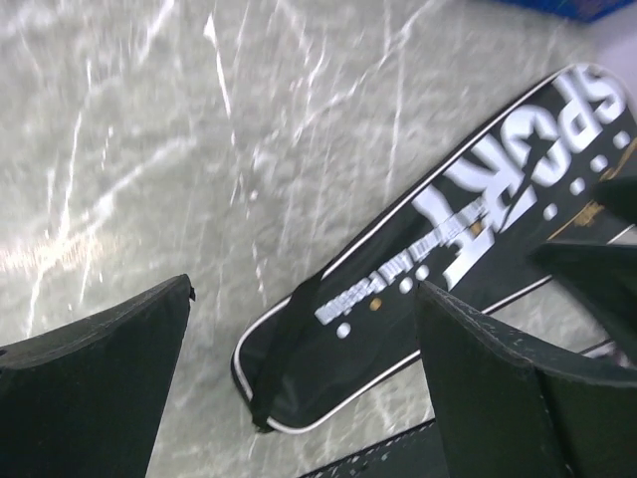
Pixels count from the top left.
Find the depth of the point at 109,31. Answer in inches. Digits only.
12.9
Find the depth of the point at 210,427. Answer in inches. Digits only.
12.6
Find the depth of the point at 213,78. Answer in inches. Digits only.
14.1
